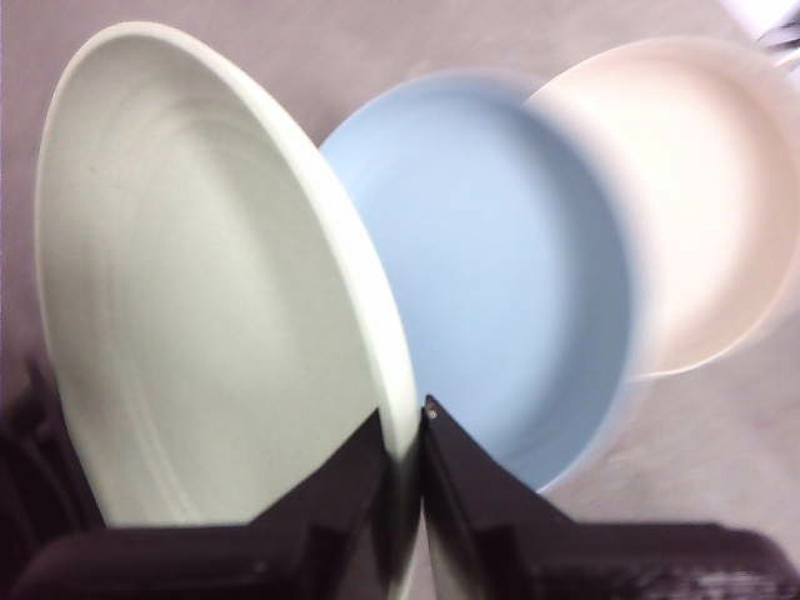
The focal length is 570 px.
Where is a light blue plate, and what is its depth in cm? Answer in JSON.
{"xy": [488, 215], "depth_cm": 27.8}
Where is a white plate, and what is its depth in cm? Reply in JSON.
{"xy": [684, 119], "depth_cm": 34.9}
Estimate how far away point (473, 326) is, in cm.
28.9
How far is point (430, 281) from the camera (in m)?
0.30
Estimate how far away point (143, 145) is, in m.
0.18
